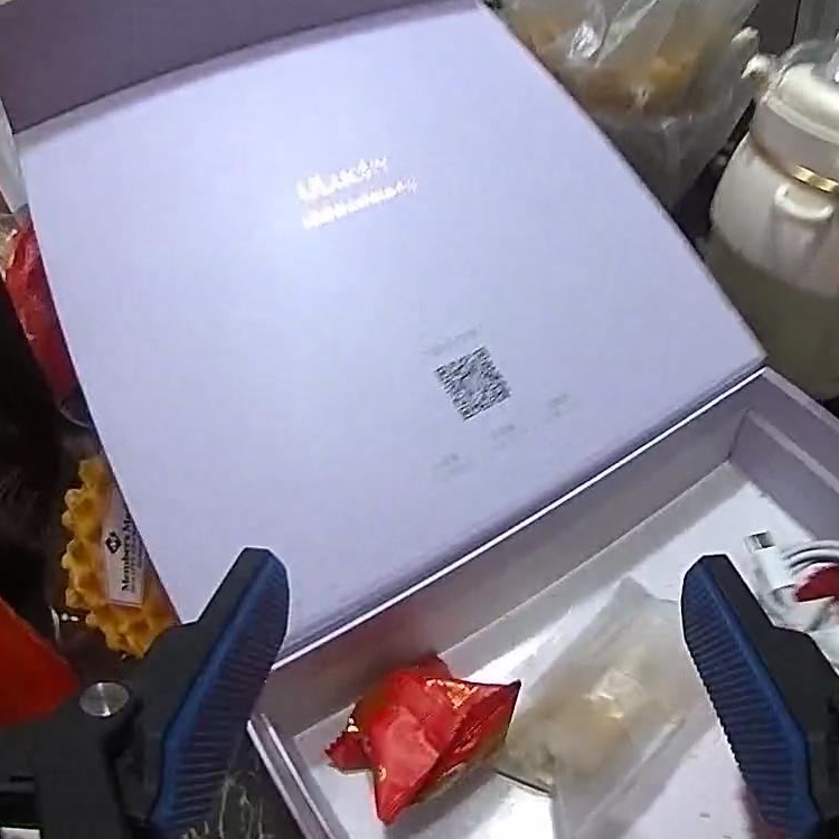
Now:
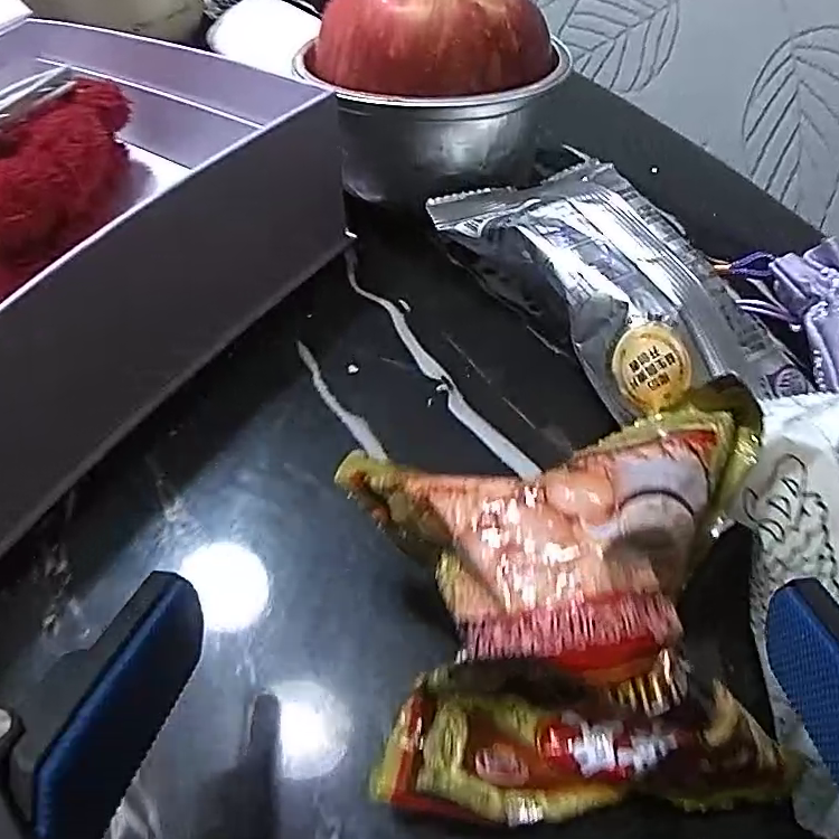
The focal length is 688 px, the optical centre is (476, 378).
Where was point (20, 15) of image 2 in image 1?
[752, 359]
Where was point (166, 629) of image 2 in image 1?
on the gripper
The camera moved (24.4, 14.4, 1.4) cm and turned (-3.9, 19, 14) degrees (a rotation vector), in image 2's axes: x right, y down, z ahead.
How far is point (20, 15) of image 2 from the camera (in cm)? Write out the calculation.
Same point in image 1: (752, 359)
Lens distortion: too large to triangulate
Depth ≈ 25.4 cm
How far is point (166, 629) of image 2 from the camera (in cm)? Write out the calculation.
Same point in image 1: it moves with the camera, so can't triangulate
Depth ≈ 9.5 cm
